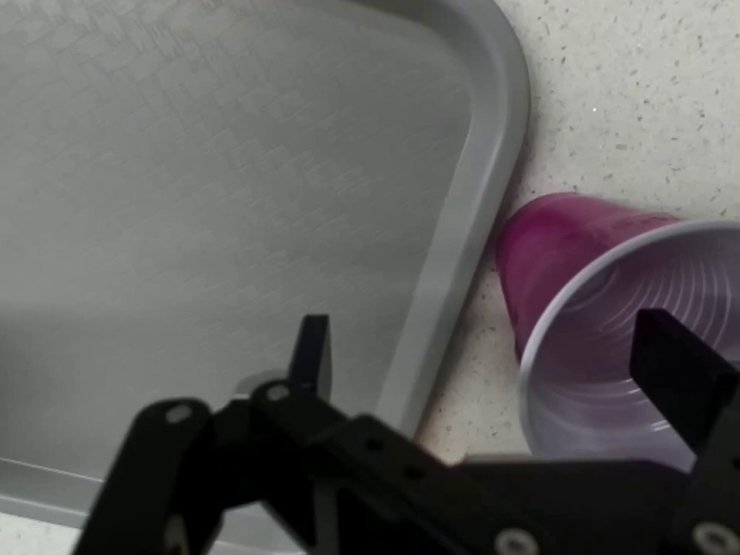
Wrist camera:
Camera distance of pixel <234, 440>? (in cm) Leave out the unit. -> 11.0
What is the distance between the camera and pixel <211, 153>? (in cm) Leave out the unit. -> 24.6
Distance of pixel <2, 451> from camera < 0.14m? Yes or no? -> No
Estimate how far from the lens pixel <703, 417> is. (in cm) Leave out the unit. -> 12.7
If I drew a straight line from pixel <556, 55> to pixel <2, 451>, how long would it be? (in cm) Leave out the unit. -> 33.7
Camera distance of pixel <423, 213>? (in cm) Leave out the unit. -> 25.5
